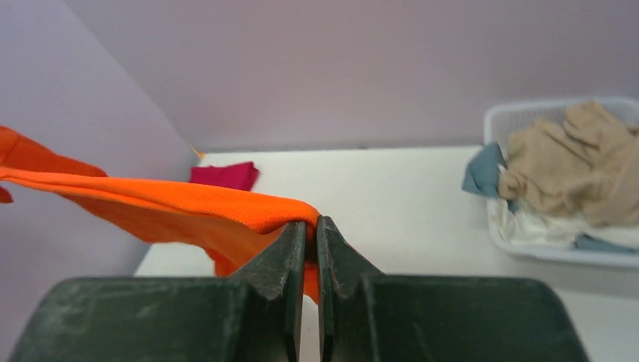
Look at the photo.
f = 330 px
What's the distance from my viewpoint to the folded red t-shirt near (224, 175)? It's 98 centimetres away.
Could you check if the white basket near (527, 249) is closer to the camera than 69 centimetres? Yes.
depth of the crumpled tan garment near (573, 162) Somewhere near 56 centimetres.
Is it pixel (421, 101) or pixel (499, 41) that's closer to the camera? Pixel (499, 41), it seems.
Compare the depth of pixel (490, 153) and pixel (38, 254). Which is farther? Pixel (38, 254) lies farther out.
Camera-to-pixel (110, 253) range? I'd estimate 89 centimetres.
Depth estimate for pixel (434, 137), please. Estimated at 80 centimetres.
